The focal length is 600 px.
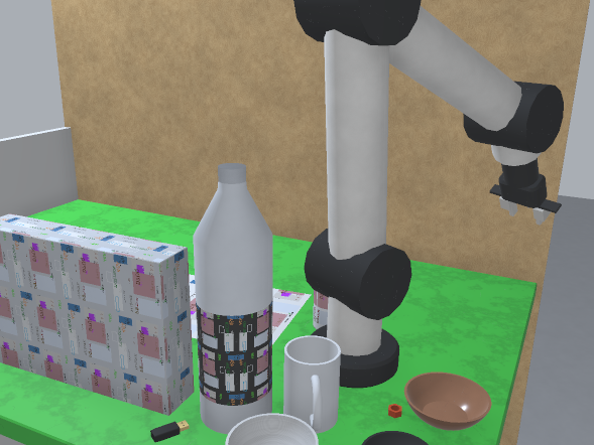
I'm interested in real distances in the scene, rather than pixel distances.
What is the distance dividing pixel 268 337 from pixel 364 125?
26.9cm

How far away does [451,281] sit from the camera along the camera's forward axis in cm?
112.9

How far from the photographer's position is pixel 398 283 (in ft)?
2.574

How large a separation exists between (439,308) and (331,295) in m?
0.303

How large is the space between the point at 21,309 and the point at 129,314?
179 millimetres

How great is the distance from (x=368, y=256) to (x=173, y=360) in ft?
0.882

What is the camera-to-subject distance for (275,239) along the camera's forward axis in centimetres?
133.1

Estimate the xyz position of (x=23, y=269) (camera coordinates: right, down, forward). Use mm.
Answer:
(-345, 59, 763)

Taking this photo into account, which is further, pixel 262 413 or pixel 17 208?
pixel 17 208

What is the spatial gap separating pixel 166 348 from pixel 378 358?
28.0cm

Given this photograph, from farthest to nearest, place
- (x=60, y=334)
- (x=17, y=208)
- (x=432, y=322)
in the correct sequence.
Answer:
(x=17, y=208)
(x=432, y=322)
(x=60, y=334)

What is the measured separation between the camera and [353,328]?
79.4 centimetres

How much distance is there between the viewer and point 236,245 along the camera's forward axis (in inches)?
24.79

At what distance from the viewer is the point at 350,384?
2.591 ft

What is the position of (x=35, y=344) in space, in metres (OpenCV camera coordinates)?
(-0.345, 0.162, 0.796)

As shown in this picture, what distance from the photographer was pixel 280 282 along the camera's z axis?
111.2cm

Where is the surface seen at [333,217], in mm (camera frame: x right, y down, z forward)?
(46, -6, 759)

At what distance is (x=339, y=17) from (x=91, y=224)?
949 millimetres

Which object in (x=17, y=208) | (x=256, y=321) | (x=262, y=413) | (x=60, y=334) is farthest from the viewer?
(x=17, y=208)

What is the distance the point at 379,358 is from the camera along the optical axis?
80.0 cm

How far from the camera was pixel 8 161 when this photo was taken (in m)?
1.378

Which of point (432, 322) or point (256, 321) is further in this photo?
point (432, 322)

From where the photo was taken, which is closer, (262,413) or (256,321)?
(256,321)
